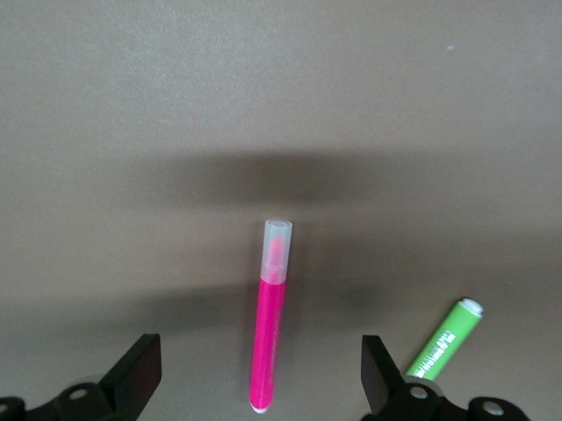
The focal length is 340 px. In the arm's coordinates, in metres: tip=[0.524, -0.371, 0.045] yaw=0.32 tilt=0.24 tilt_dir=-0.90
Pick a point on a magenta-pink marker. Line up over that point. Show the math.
Magenta-pink marker: at (270, 325)
Going straight down, the gripper lands at: (260, 295)
Gap right in the picture ≈ 0.006 m
Gap up in the picture ≈ -0.021 m
Picture right, in the arm's axes = (cos(yaw), sin(yaw)) = (cos(0.32), sin(0.32)) = (0.949, 0.315)
Picture up, in the arm's axes = (-sin(yaw), cos(yaw)) = (-0.315, 0.949)
Move = gap right × picture right + gap up × picture up = 0.006 × (0.949, 0.315) + (-0.021) × (-0.315, 0.949) = (0.012, -0.018) m
Goal = tip + move = (0.524, -0.371) + (0.012, -0.018) = (0.536, -0.389) m
Distance to move = √(0.012² + (-0.018)²) = 0.022 m
Already lined up (within 0.02 m)? 0.022 ≥ 0.02, so no
